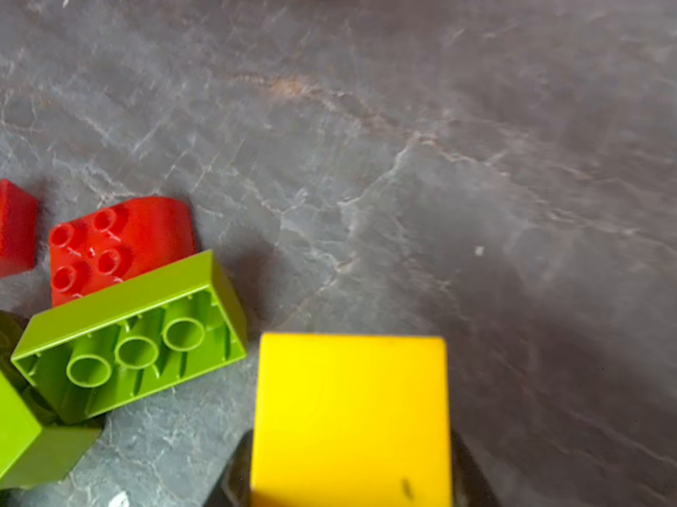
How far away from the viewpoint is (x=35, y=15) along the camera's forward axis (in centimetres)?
24.6

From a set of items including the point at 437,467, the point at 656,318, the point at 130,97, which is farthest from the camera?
the point at 130,97

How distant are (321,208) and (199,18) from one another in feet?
0.400

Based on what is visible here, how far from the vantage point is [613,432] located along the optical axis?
6.16 inches

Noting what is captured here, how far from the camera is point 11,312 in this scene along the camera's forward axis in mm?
194

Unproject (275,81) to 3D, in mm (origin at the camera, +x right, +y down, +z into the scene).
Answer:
(-29, -76, 213)

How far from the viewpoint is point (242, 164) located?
20.2 centimetres

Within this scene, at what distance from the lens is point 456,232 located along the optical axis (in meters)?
0.182

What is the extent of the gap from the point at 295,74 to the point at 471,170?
0.296 ft

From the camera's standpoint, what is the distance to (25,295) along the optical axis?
0.641 ft

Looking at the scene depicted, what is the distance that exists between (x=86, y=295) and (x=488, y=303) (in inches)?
5.59

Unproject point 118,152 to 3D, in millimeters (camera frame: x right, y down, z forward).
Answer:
(-100, -44, 211)

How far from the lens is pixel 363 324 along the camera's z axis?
0.175 metres

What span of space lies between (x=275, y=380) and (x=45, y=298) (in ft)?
0.503

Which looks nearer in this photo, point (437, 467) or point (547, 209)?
point (437, 467)

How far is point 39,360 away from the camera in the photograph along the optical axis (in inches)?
6.09

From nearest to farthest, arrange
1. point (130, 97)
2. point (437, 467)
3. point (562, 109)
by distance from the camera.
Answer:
point (437, 467)
point (562, 109)
point (130, 97)

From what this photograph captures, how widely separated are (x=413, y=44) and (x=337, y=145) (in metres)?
0.060

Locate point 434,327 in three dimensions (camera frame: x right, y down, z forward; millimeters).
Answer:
(34, 23, 172)

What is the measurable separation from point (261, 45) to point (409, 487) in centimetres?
19.7

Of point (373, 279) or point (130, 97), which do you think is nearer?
point (373, 279)

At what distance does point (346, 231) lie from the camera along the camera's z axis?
0.614 ft

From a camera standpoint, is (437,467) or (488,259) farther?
(488,259)
